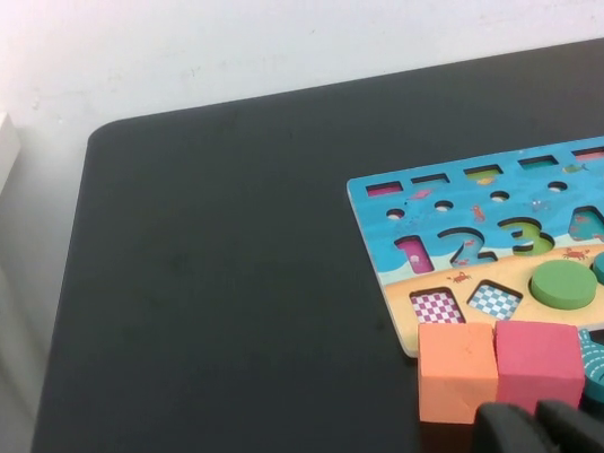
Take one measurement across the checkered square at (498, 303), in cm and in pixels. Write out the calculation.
Actual size ≈ 2.3 cm
Edge pixels: (475, 292), (513, 310)
Size in pixels = √((513 - 475)² + (310 - 292)²) = 42 px
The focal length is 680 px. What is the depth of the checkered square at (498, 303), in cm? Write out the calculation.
Depth = focal length · actual size / size in pixels = 680 · 2.3 / 42 = 37.2 cm
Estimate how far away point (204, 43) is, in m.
0.625
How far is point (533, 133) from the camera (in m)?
0.538
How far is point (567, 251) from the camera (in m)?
0.424
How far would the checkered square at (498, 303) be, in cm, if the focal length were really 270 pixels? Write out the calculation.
Depth = focal length · actual size / size in pixels = 270 · 2.3 / 42 = 14.8 cm
